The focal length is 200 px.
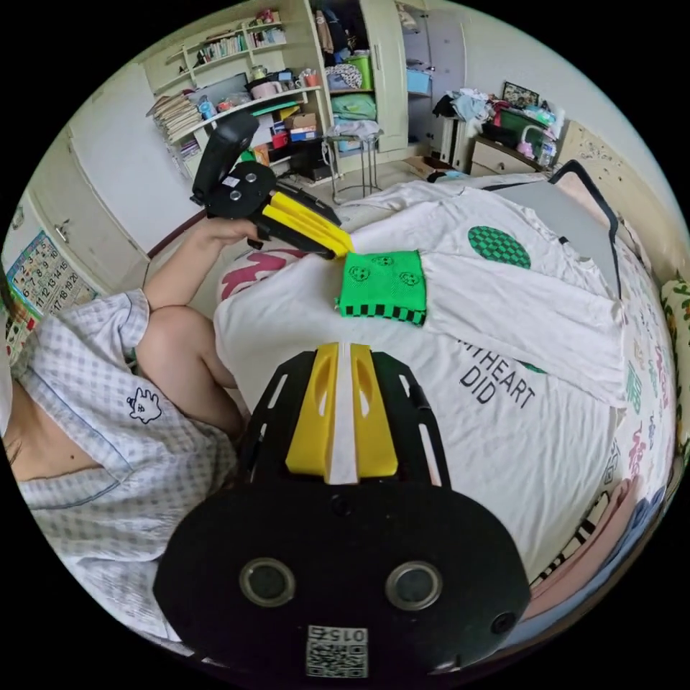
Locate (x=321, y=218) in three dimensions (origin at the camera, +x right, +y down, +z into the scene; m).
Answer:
(-0.024, -0.138, 0.190)

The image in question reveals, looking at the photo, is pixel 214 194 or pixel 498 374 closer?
pixel 214 194

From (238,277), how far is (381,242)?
0.756ft

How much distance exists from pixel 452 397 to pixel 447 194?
0.45 m

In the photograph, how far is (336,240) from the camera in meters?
0.21

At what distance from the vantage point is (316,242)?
19.9cm

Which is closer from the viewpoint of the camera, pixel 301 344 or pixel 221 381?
pixel 301 344

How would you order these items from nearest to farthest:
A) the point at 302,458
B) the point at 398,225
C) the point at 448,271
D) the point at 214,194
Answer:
the point at 302,458 < the point at 214,194 < the point at 448,271 < the point at 398,225

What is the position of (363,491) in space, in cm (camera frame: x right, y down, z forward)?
(0.5, 3.9, 4.7)

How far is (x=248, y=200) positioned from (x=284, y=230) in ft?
0.16

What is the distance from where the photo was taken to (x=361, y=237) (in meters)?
0.28

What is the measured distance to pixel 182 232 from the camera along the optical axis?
1.55 m

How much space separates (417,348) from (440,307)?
0.06 meters

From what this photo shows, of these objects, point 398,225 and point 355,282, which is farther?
point 398,225

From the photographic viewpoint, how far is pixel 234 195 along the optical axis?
0.478 feet

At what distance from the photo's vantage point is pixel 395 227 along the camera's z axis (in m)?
0.29

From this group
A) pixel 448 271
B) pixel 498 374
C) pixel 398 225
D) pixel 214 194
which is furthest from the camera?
pixel 398 225

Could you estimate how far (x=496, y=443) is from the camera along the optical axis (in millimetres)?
152

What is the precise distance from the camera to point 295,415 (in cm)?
7.5

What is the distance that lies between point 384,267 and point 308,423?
19.3 centimetres

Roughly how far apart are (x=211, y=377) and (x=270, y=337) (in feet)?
0.75

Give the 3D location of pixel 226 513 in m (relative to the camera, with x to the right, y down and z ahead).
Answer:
(-0.032, 0.045, 0.038)

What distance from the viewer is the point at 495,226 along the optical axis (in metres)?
0.28
